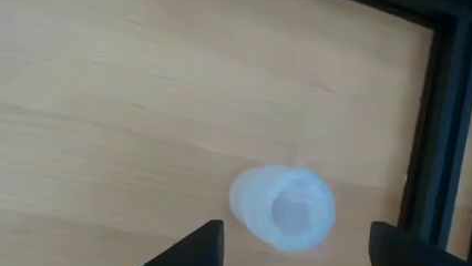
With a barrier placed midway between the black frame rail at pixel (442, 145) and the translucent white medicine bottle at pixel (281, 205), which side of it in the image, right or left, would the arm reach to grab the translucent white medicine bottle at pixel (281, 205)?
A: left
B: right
A
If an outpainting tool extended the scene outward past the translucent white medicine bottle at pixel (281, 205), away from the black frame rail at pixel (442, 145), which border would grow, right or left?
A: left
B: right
A
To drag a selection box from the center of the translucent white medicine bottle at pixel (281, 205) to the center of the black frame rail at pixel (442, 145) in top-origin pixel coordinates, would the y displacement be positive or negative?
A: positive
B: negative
B
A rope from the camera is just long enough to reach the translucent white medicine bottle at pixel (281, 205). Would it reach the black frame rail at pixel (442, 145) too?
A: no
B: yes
A
